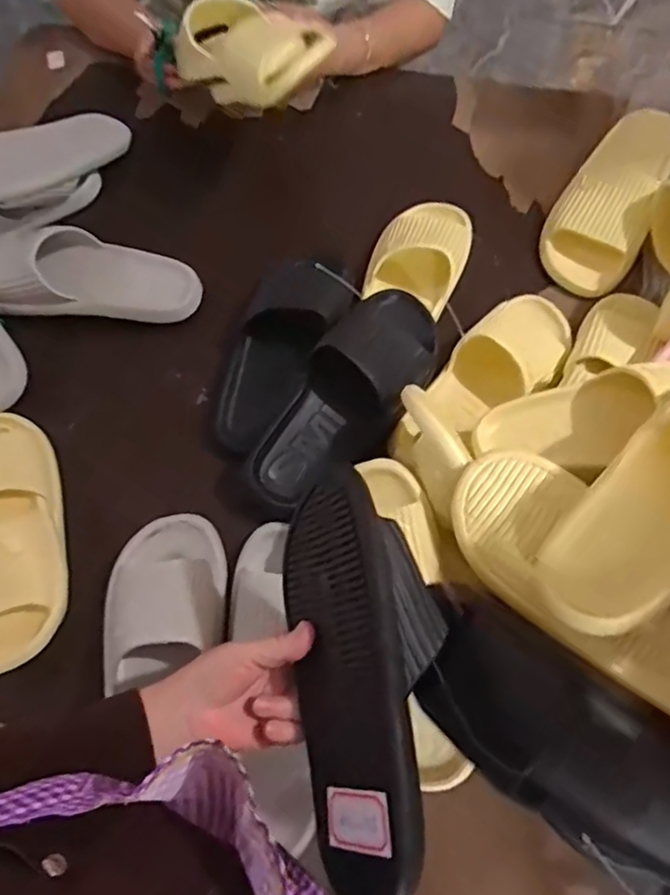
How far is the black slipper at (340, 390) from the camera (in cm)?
65.0
